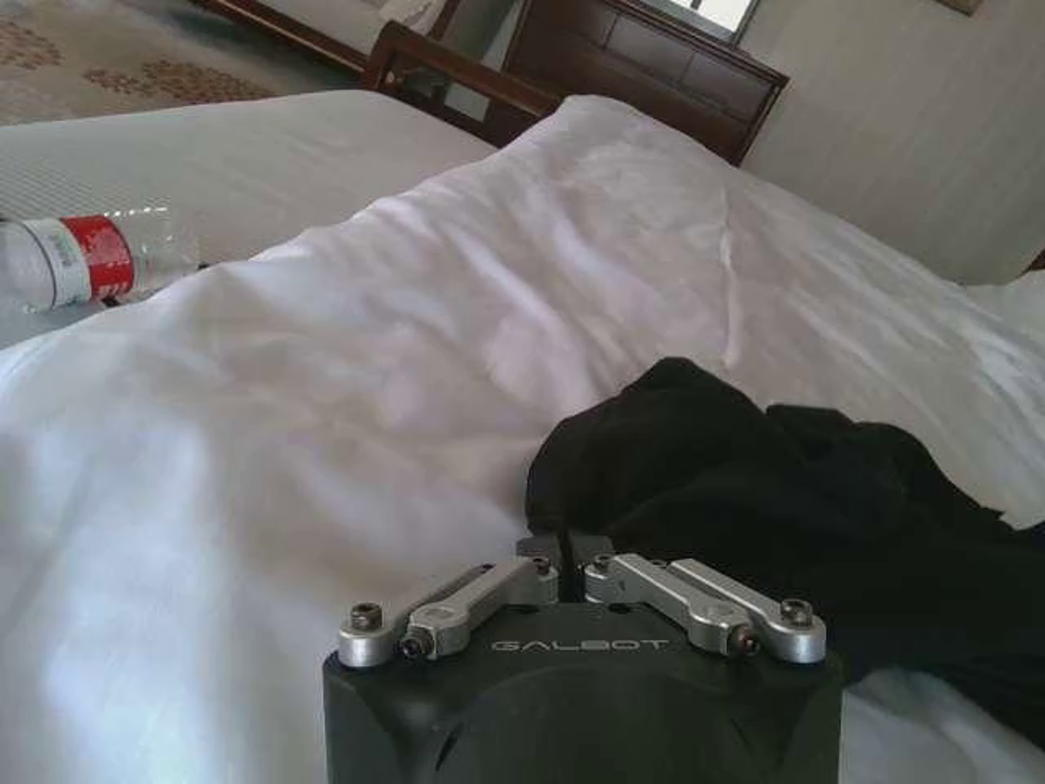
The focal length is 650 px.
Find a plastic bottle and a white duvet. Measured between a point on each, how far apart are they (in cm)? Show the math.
Plastic bottle: at (121, 253), depth ~ 47.9 cm
White duvet: at (245, 453), depth ~ 21.1 cm
Difference across the image ~ 24.5 cm
Depth difference = 47.9 - 21.1 = 26.8 cm
Total distance = sqrt(difference across the image**2 + depth difference**2) = sqrt(24.5**2 + 26.8**2) = 36.3 cm
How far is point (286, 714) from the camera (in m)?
0.154
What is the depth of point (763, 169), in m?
3.190
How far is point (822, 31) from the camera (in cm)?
288.1
